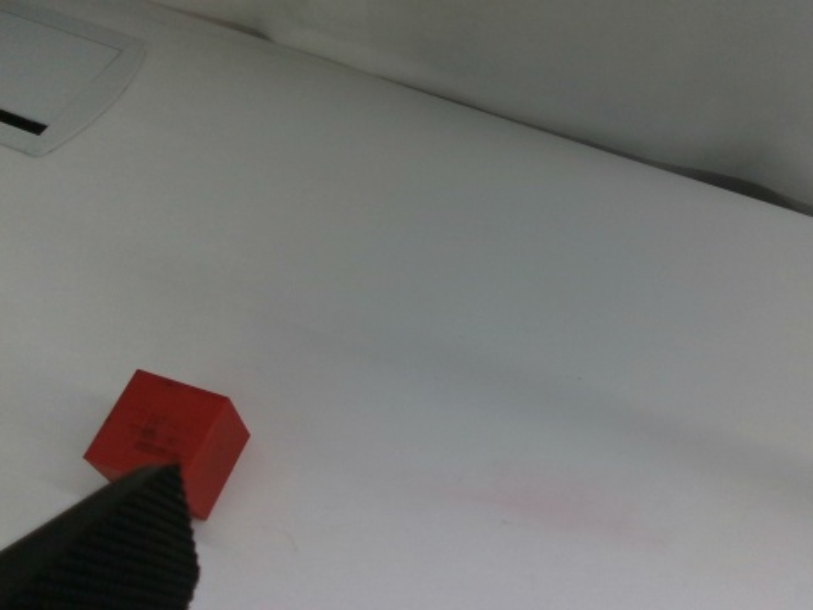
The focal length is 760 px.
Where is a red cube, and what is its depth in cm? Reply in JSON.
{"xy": [173, 424], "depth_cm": 37.3}
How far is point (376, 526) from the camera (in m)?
0.405
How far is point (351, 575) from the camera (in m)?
0.391
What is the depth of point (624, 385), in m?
0.455
